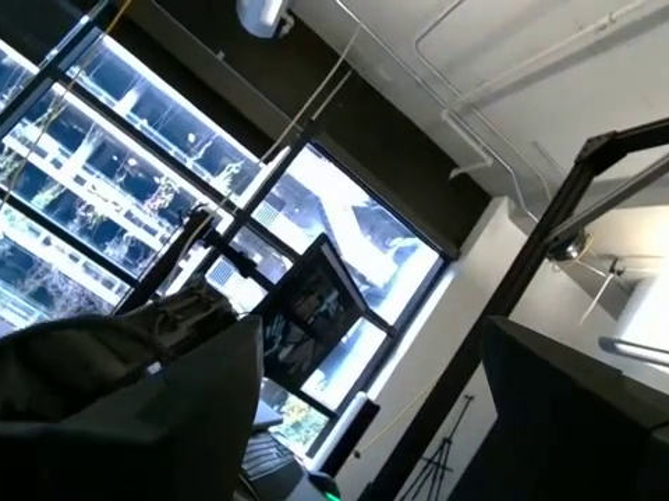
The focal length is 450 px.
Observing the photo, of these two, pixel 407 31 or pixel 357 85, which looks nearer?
pixel 407 31

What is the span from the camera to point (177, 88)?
10.908 ft

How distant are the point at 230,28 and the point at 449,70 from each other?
65.08 inches

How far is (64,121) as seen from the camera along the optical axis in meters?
3.176

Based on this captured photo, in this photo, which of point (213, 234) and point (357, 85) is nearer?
point (213, 234)

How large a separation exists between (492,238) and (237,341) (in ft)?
12.381

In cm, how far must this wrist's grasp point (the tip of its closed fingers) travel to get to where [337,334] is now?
135.2

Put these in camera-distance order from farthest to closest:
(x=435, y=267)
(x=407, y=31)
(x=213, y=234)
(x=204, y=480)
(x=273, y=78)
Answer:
(x=435, y=267) > (x=273, y=78) > (x=407, y=31) > (x=213, y=234) > (x=204, y=480)

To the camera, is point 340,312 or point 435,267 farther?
point 435,267

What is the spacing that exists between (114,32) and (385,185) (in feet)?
7.504

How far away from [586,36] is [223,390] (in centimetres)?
282.9

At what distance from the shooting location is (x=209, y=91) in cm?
339.3

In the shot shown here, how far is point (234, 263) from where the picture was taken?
1.297 metres

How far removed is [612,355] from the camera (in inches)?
121.47

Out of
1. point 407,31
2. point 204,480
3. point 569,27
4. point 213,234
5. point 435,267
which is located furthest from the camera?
point 435,267

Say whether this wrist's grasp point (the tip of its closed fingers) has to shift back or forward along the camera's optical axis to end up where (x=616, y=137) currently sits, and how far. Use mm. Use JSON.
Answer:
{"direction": "forward", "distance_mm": 698}

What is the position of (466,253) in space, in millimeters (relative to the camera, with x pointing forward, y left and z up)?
(3593, -1045, -28)

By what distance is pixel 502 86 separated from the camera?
293.2 cm

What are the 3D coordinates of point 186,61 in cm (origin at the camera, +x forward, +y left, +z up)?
(328.9, 108.6, 138.2)

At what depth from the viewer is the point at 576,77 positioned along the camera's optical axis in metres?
2.543

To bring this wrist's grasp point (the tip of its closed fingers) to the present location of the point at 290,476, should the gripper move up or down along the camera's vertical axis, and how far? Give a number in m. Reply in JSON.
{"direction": "down", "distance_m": 0.616}

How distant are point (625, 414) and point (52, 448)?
69 millimetres

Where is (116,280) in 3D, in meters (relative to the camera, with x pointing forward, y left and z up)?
(3.231, 1.576, -0.217)

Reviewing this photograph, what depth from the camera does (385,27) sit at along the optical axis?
311.4 centimetres

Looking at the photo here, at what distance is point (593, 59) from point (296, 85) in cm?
201.5

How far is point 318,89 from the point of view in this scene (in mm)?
3531

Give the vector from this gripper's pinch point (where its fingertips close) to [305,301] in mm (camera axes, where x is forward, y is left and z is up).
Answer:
(1031, 81, -108)
